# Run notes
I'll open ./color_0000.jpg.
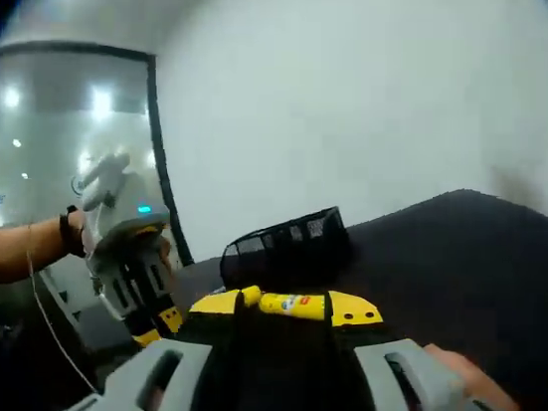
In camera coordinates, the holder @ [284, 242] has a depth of 16.1 inches.
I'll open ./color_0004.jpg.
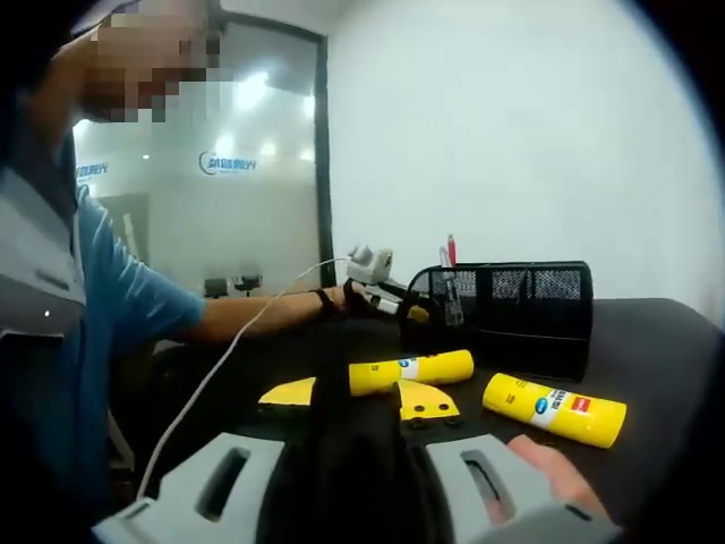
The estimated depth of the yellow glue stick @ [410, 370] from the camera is 7.5 inches.
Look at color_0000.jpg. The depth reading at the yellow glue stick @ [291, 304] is 8.8 inches.
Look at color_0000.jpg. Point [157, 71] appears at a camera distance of 42.3 inches.
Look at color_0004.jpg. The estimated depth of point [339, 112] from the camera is 36.9 inches.
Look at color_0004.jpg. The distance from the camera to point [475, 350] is 9.1 inches.
